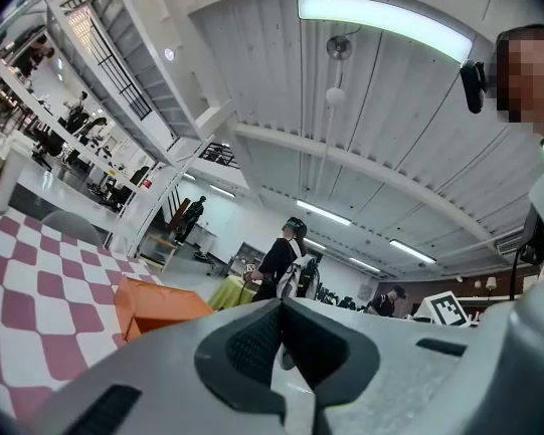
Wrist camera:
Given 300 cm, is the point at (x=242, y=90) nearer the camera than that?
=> yes
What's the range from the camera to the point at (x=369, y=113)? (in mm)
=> 1332 mm
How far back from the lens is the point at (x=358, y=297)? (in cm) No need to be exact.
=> 460 cm
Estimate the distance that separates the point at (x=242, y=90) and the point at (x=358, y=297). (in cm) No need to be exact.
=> 654 cm
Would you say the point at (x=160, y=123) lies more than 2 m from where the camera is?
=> yes
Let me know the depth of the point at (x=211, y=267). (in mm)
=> 3872 mm
